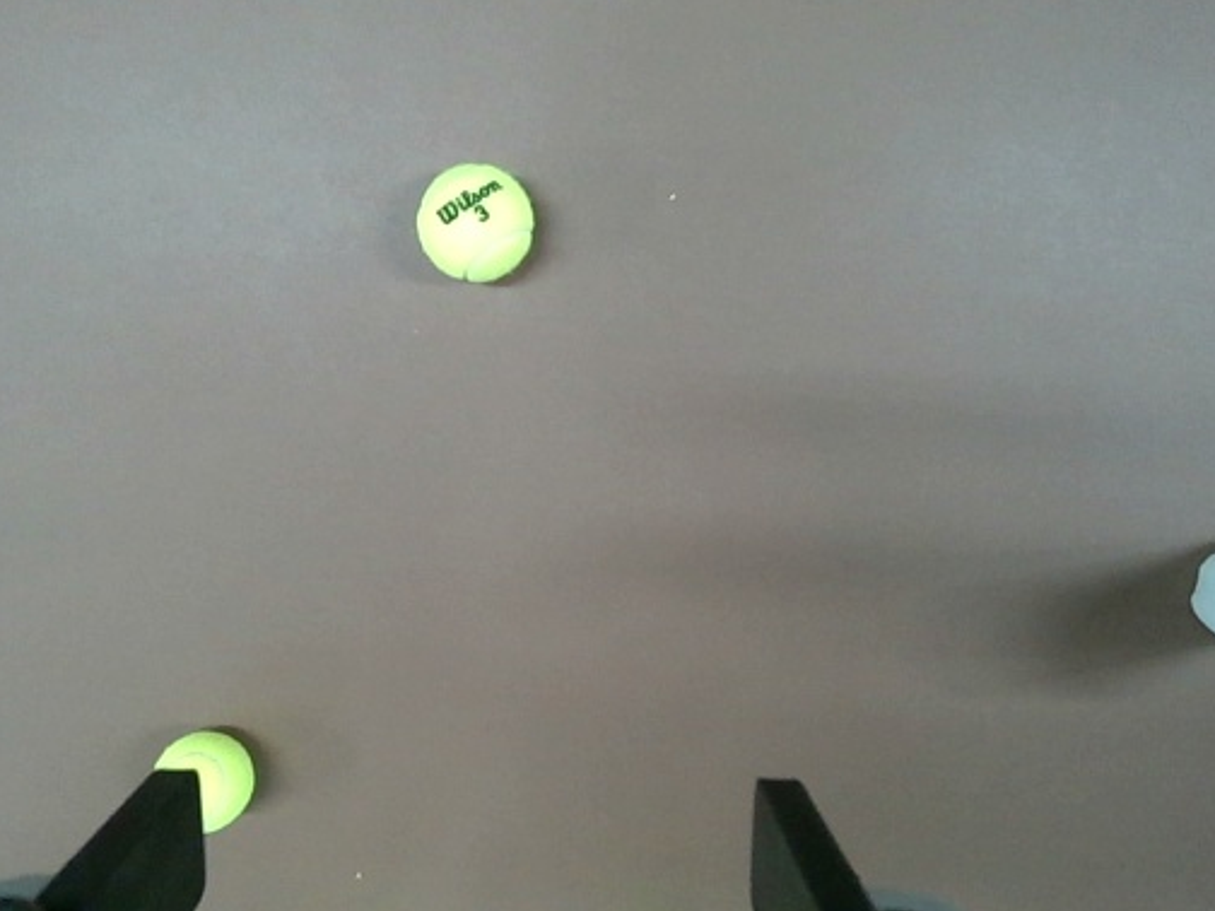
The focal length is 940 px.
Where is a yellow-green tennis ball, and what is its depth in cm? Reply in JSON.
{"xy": [473, 213], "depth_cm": 53.1}
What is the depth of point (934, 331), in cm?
59.9
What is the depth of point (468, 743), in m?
0.668
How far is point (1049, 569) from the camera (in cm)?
63.1
